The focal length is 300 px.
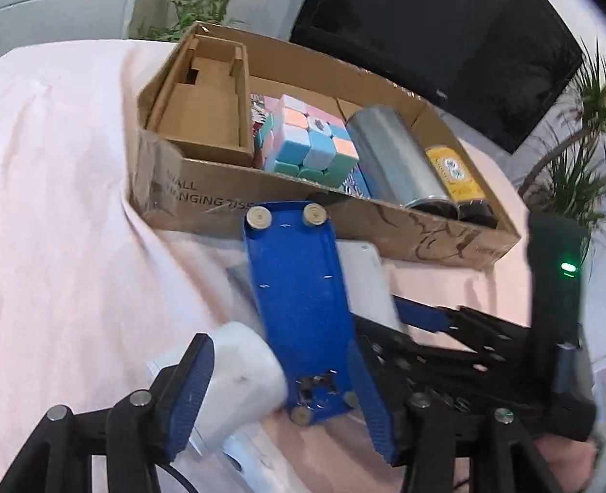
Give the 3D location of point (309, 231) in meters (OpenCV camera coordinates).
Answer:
(0.004, -0.010, 0.194)

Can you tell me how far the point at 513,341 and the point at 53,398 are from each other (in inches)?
10.13

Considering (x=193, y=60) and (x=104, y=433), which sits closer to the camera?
(x=104, y=433)

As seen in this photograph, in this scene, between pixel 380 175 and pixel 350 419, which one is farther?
pixel 380 175

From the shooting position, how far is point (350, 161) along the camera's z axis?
0.677 ft

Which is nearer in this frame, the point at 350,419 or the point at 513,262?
the point at 350,419

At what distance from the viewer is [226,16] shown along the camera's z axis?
2.624 ft

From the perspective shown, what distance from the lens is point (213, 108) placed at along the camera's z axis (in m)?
0.250

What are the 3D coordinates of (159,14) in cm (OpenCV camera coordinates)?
(-42.2, -73.1, 63.3)

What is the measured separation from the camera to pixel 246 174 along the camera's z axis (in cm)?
18.2

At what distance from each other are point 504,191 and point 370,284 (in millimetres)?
724

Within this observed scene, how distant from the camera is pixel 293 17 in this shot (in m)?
0.850

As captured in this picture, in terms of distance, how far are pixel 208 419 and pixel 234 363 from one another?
30mm

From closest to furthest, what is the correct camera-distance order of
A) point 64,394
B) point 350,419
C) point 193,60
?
point 64,394, point 350,419, point 193,60

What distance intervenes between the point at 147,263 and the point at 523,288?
1.834 ft

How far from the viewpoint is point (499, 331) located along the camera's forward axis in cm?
12.4

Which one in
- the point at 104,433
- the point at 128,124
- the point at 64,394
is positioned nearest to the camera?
the point at 104,433

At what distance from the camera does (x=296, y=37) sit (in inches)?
28.21

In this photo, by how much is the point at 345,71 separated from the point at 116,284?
47.6cm

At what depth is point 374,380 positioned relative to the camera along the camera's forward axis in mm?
87

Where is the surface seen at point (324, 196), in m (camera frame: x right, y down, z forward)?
(0.016, -0.036, 0.209)

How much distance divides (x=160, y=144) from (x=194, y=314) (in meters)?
0.113

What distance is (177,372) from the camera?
0.262 feet
